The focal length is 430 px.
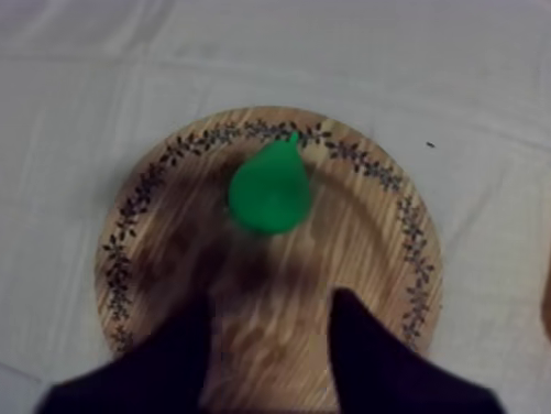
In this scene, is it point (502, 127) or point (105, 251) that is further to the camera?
point (502, 127)

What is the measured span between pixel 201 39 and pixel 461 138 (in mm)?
273

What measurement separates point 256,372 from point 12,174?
309 mm

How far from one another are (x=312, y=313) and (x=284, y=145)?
144 millimetres

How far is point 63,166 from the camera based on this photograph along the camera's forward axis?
379 mm

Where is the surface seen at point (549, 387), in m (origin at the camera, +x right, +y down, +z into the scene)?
(0.288, 0.190, 0.354)

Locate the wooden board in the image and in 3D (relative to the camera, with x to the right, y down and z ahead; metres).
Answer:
(366,253), at (0.080, 0.041, 0.367)

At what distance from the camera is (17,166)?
378 millimetres

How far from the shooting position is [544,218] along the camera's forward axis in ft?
1.238

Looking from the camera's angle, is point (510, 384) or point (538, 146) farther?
point (538, 146)

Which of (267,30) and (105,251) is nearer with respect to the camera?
(105,251)

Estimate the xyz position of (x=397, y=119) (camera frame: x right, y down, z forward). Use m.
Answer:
(0.115, -0.083, 0.388)

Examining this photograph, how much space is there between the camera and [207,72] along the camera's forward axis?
39.2cm

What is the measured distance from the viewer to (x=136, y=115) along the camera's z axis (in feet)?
1.266

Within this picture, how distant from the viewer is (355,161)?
0.372 m

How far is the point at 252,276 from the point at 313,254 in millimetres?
56

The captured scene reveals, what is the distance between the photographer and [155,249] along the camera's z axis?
0.366 m

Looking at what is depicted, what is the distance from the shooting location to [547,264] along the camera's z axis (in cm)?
37.1
